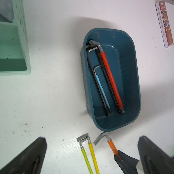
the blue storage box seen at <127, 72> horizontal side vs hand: right
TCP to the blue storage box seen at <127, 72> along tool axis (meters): 0.251
